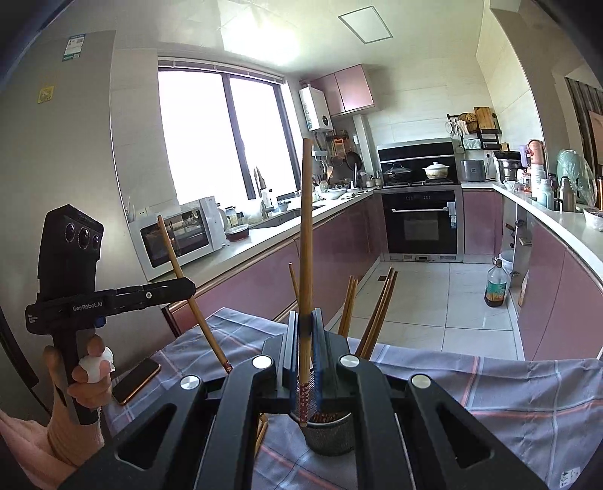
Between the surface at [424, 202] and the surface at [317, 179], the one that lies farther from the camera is the surface at [317, 179].
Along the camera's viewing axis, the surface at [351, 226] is 183 cm out.
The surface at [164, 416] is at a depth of 5 cm.
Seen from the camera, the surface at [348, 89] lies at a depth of 209 cm.
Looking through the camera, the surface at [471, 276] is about 169 cm away.
